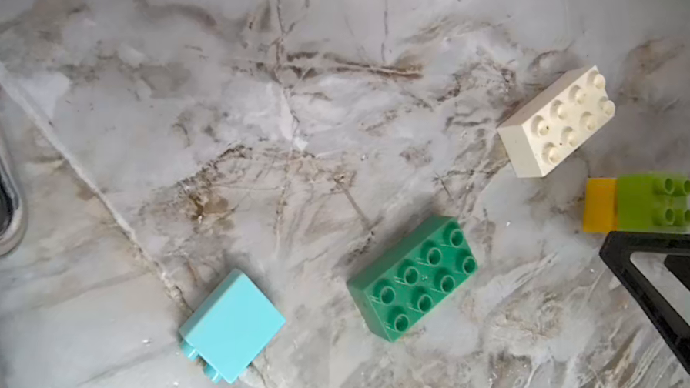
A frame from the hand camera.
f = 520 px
**Scanning the photo from left to right, which object comes up first: the long dark-green brick near (413, 276) or the light-blue brick near (234, 329)?**
the light-blue brick

**Which side of the light-blue brick near (234, 329), left or right in the camera view, faces away from the long dark-green brick near (413, 276)?**
left

